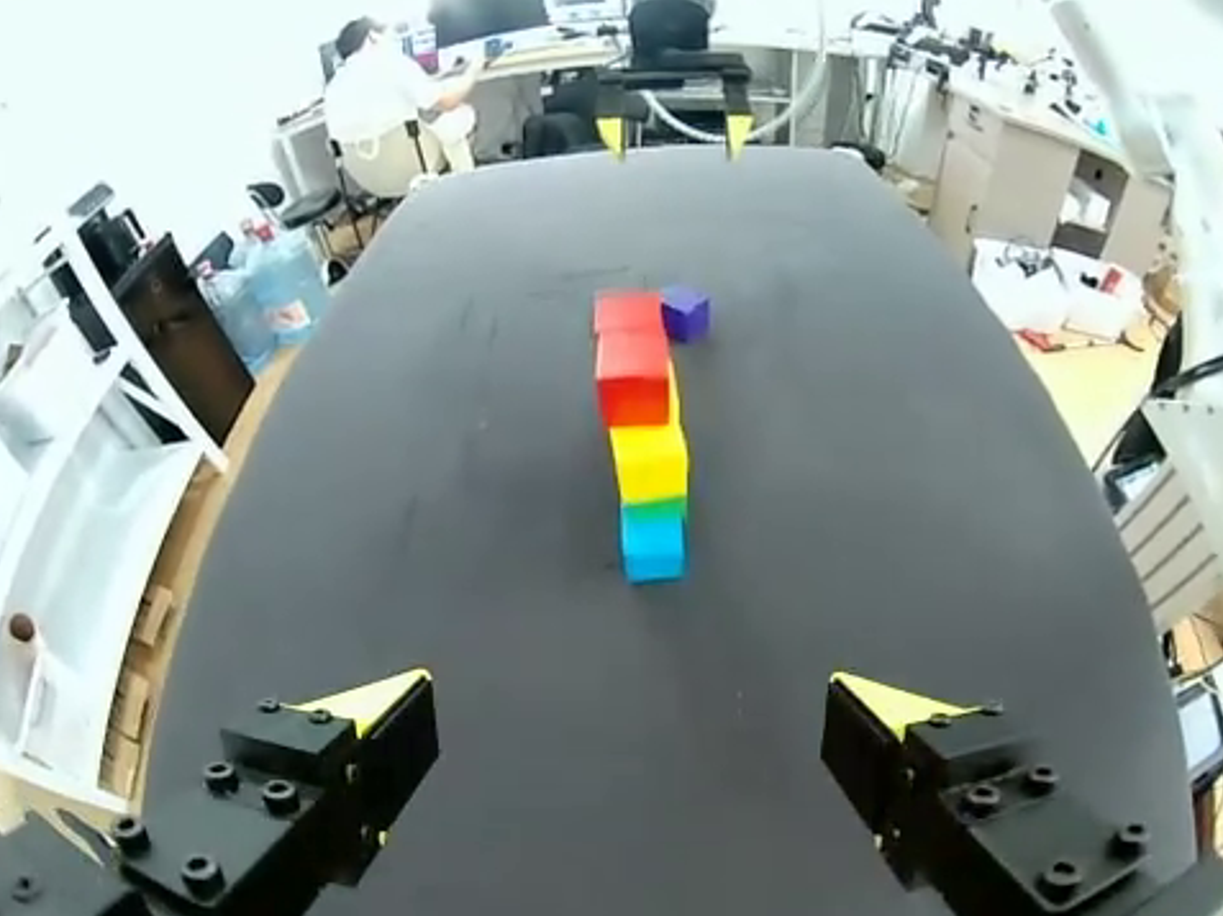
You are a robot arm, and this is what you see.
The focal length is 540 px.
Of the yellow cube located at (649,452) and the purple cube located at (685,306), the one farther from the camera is the purple cube.
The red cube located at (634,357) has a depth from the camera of 21.9 cm.
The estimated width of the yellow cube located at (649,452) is 3.0 cm.
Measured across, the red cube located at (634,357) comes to 2.9 cm.
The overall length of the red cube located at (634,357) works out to 4.0 cm.
